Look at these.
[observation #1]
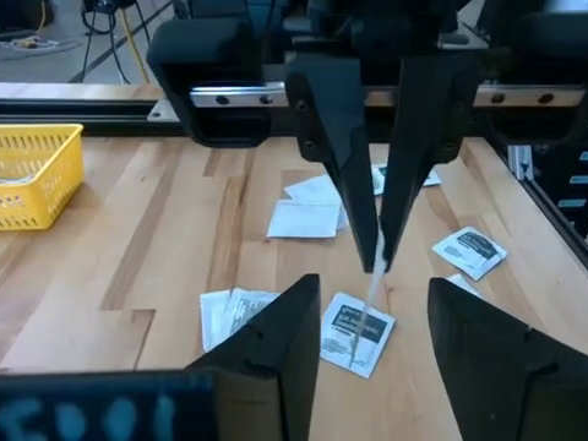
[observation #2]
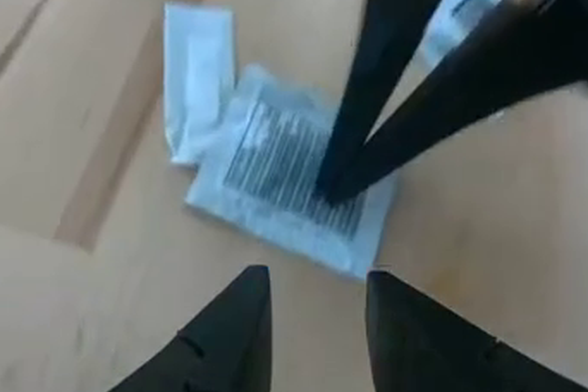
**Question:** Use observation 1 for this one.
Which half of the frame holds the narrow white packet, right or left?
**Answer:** Right.

